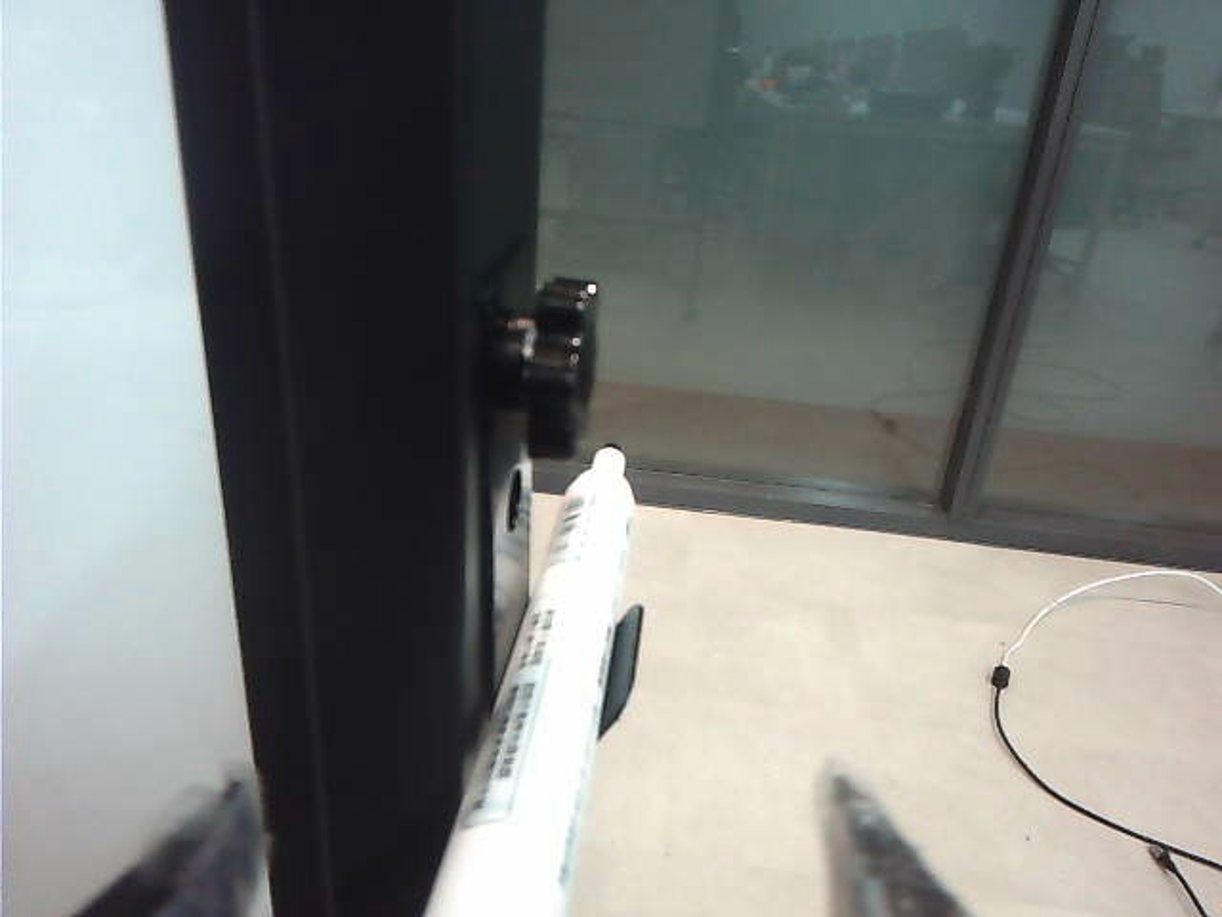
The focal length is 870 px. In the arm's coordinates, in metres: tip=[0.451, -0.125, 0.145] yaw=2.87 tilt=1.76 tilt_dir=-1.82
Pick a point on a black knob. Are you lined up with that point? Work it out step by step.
Black knob: pixel (545, 363)
Going straight down, the gripper lands at: (539, 814)
Error right in the picture ≈ -0.005 m
Error up in the picture ≈ 0.016 m
Picture right, in the arm's axes = (cos(yaw), sin(yaw)) = (cos(2.87), sin(2.87)) = (-0.963, 0.268)
Picture up, in the arm's axes = (-sin(yaw), cos(yaw)) = (-0.268, -0.963)
Move = error right * picture right + error up * picture up = -0.005 * (-0.963, 0.268) + 0.016 * (-0.268, -0.963) = (0.001, -0.017) m
Target = tip + move = (0.451, -0.125) + (0.001, -0.017) = (0.452, -0.142) m
Distance to move = sqrt(0.001^2 + (-0.017)^2) = 0.017 m
Lined up (within 0.02 m)? 0.017 < 0.02, so yes
